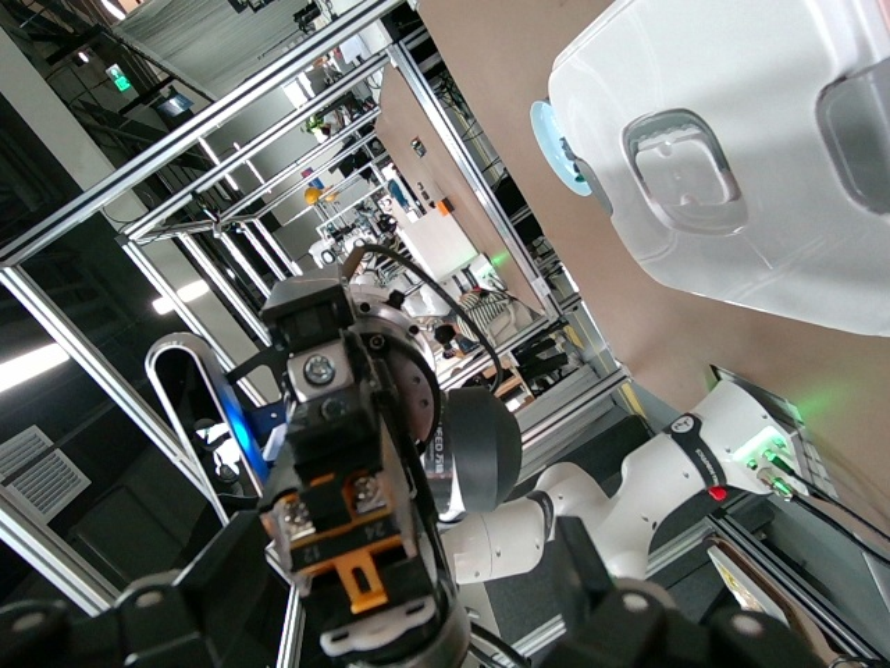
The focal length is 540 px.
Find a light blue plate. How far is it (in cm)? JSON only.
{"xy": [551, 142], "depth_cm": 90.3}
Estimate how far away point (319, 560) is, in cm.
12.8
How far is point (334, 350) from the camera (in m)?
0.157
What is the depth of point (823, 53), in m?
0.223
